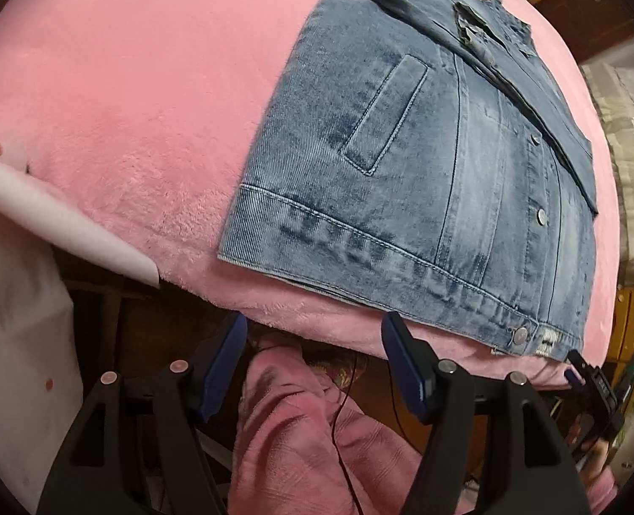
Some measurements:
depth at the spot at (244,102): 144mm
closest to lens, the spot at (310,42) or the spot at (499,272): the spot at (310,42)
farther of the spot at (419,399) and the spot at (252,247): the spot at (252,247)
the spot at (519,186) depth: 204mm
